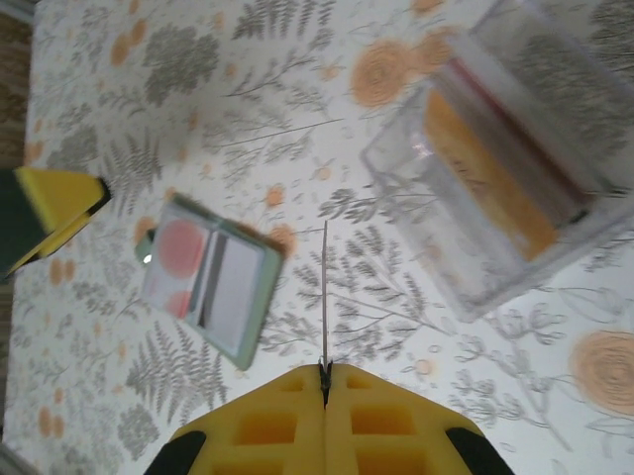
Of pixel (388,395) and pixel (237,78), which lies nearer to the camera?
Comparing pixel (388,395) with pixel (237,78), the nearer to the camera is pixel (388,395).
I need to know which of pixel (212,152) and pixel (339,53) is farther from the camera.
Measured from the camera, the farther of pixel (212,152) and pixel (339,53) is pixel (212,152).
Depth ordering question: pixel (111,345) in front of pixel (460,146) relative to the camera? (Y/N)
N
